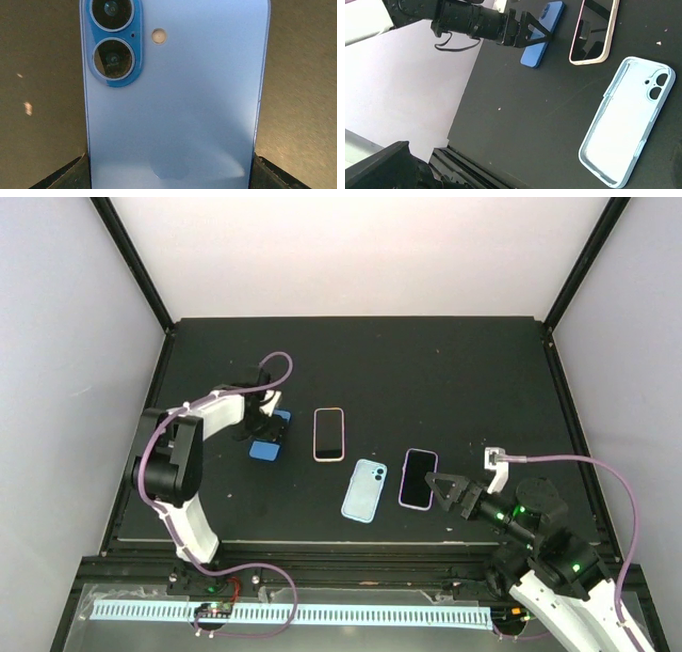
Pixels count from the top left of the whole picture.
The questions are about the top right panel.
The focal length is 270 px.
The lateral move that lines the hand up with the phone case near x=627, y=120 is 10.3 centimetres to the right.
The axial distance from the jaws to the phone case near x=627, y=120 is 19.2 centimetres.
